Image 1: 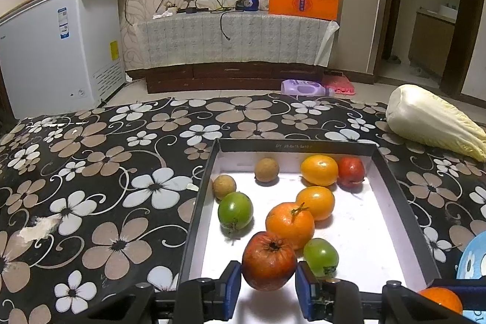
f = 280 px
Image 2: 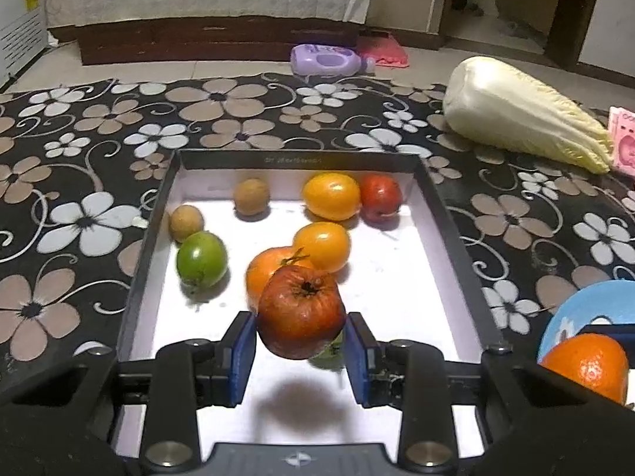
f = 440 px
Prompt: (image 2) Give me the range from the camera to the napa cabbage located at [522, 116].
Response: Along the camera's viewing axis, the napa cabbage located at [522, 116] is 37.5 centimetres out.

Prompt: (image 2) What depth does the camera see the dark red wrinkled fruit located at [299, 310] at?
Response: The dark red wrinkled fruit located at [299, 310] lies at roughly 14.8 centimetres from the camera.

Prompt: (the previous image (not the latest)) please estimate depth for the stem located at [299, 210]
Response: The stem located at [299, 210] is at a depth of 21.6 centimetres.

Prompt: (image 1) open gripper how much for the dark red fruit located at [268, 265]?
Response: The estimated width of the dark red fruit located at [268, 265] is 3.0 centimetres.

